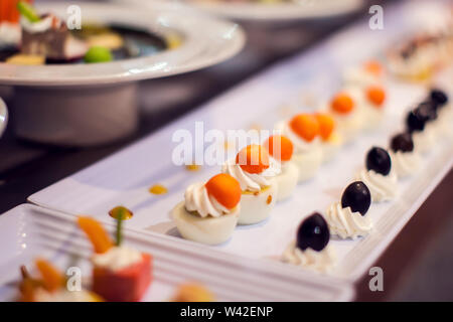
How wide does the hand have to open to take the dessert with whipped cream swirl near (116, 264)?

3.3 cm

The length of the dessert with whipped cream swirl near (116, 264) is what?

6.0 cm

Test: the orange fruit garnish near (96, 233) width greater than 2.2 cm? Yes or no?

no

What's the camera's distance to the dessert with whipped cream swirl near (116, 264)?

58.2 cm

